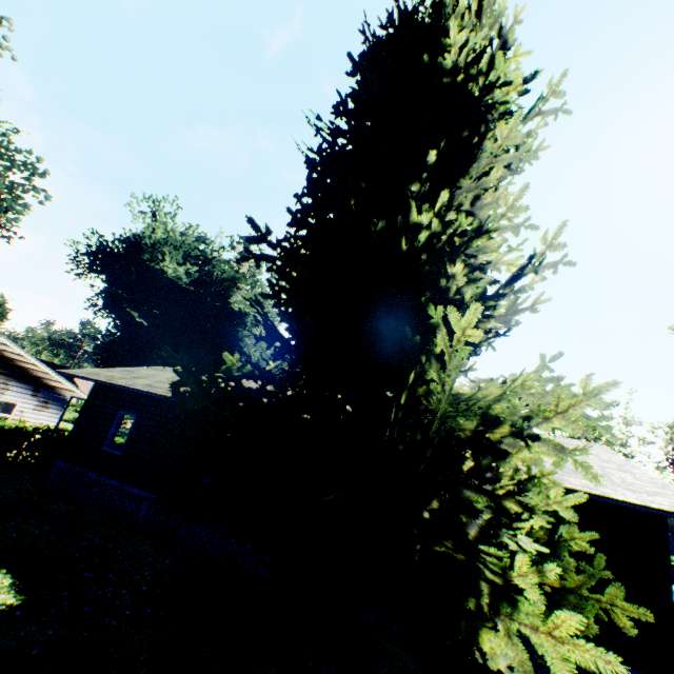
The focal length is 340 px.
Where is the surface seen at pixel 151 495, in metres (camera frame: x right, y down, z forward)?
(-6.66, 5.68, 12.07)

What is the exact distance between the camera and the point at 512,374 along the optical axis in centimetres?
620

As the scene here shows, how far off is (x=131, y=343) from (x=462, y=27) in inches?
1337

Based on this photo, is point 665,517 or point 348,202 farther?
point 665,517

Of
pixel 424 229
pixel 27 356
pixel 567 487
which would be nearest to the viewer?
pixel 424 229

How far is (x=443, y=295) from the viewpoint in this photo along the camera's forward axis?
606 centimetres

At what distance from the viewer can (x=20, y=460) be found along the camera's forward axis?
16453 millimetres

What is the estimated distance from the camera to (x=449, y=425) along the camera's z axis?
5.54 m

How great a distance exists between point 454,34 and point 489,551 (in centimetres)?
988

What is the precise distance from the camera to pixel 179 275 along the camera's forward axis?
28312 mm

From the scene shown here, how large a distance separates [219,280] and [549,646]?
3160 centimetres

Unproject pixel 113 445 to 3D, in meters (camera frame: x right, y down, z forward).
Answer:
(-10.64, 5.18, 16.02)

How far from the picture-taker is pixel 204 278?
29.7 metres

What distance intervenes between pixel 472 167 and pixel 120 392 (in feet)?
50.4

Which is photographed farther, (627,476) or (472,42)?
(627,476)

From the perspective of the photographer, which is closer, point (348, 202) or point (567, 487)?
point (348, 202)

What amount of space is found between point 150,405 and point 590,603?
24.4ft

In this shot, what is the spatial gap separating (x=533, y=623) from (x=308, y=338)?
5.56 m

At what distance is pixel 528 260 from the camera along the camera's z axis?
23.7ft

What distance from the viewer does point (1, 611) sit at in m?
5.96

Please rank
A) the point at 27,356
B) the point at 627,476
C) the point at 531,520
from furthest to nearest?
1. the point at 27,356
2. the point at 627,476
3. the point at 531,520

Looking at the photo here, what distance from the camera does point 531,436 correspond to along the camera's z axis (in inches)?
170

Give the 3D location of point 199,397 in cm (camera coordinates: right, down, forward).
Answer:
(-190, 84, 466)
